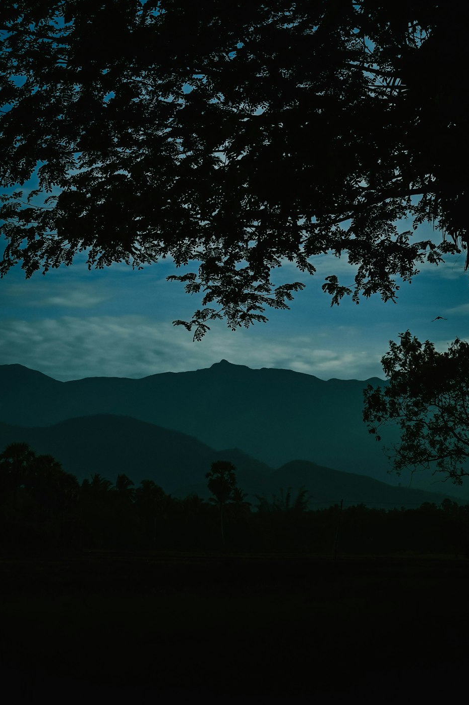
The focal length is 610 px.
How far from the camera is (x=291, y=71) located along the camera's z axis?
41.4 ft

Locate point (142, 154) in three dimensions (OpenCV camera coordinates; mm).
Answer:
(-2034, -4373, 13603)

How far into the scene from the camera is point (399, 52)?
1205 centimetres

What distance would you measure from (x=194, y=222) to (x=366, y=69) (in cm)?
492

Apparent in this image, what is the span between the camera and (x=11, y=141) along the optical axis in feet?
44.2

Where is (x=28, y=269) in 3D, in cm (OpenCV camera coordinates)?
(-472, -189, 1405)

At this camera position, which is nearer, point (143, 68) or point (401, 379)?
point (143, 68)

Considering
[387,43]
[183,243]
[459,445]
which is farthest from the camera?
[459,445]

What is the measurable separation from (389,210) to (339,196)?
3.38 m

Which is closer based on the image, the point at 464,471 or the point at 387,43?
the point at 387,43

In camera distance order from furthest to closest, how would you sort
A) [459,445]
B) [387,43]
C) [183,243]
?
1. [459,445]
2. [183,243]
3. [387,43]

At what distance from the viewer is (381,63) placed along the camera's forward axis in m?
12.9

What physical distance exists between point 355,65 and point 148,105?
4.56 m

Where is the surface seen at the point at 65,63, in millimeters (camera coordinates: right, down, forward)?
(-3738, -6397, 13664)

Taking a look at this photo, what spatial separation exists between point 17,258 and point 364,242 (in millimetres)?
8986

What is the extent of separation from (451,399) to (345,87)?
798 inches

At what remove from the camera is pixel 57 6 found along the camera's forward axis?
499 inches

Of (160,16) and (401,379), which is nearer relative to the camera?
(160,16)

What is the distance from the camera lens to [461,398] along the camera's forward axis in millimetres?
29337

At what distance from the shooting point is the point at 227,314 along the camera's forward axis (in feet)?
58.5

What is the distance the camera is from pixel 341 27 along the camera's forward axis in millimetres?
12153

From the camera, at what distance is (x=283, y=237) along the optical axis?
15.3m

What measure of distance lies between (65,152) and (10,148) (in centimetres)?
118
